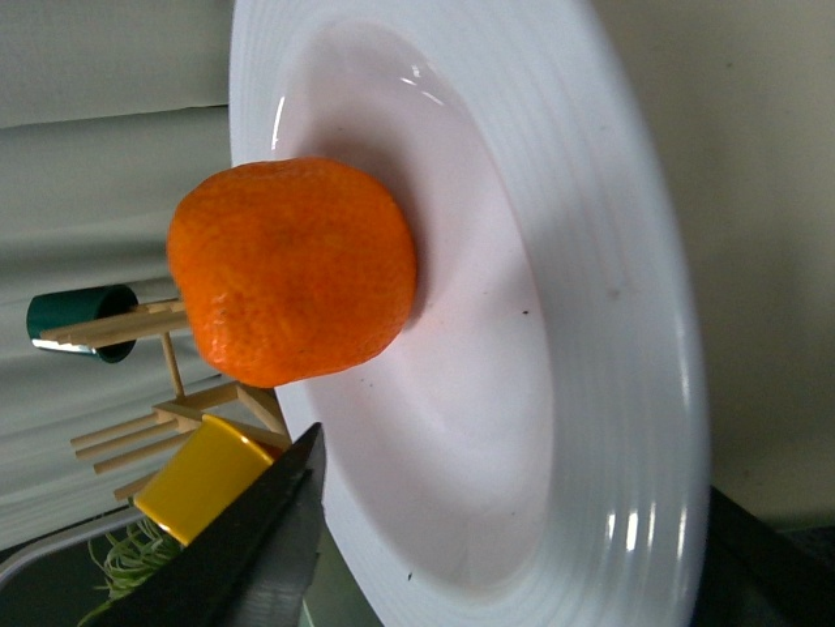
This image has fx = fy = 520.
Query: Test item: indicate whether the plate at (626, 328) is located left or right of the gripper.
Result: right
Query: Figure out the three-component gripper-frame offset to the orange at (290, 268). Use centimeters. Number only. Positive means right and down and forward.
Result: (-3.9, -1.8, 3.9)
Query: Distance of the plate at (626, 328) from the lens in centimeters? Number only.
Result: 6.7
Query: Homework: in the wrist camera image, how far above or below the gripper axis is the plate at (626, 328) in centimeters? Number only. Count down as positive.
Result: -3.5
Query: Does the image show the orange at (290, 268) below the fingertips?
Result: no
